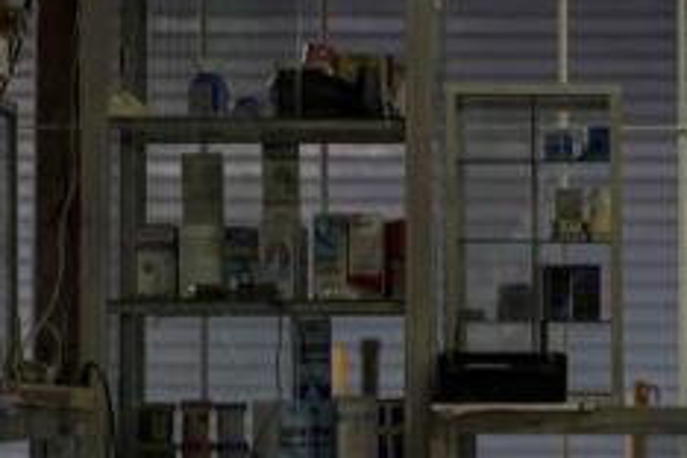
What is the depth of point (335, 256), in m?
6.039
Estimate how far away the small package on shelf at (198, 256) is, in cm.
606.2
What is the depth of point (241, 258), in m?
6.059
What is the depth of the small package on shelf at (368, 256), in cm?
601.6
